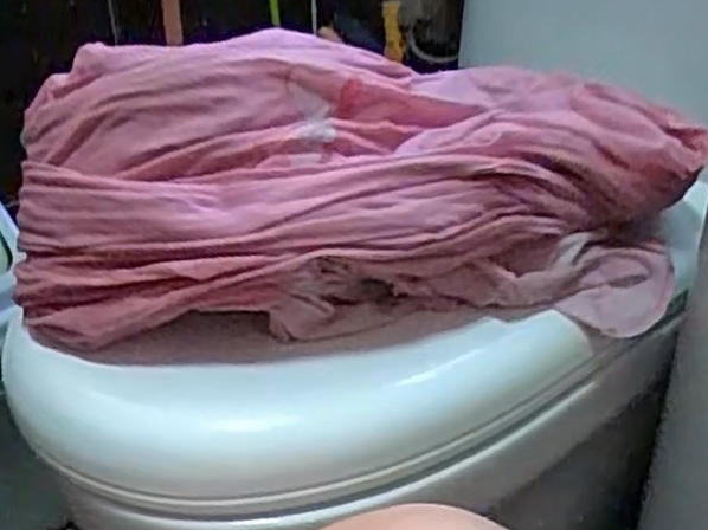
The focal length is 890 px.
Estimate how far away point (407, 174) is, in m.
0.416
